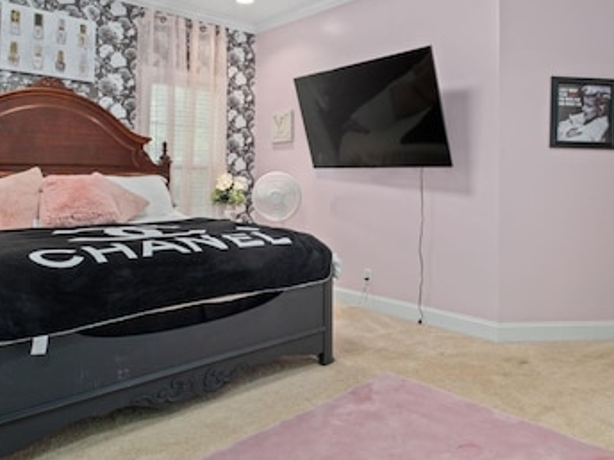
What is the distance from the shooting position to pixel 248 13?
5023 mm

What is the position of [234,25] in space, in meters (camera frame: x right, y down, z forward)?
(-0.75, -2.09, 5.22)

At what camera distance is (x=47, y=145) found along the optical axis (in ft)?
12.7

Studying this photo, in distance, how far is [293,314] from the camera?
2.98m

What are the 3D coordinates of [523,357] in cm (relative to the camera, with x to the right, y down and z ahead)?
(132, 77, 344)

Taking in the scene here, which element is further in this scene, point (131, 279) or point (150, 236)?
point (150, 236)

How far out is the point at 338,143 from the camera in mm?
4473

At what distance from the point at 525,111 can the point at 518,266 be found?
1072 mm

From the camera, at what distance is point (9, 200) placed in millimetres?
3250

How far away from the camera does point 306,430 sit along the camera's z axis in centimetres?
235

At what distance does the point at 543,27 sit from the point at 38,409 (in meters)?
3.75

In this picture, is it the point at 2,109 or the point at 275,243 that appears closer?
the point at 275,243

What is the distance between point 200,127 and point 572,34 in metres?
3.16

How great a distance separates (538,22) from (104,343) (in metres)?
3.42

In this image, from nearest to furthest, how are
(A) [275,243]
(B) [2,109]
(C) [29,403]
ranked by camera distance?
(C) [29,403] → (A) [275,243] → (B) [2,109]

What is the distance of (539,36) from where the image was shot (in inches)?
145

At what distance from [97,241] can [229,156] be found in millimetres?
3009

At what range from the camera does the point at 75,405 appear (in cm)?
211

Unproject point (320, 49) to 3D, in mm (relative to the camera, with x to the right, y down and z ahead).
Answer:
(113, -1680, 4800)

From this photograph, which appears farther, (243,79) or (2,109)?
(243,79)

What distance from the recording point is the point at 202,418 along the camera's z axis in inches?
96.6

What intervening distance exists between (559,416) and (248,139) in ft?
12.6

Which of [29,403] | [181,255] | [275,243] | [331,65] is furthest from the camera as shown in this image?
[331,65]
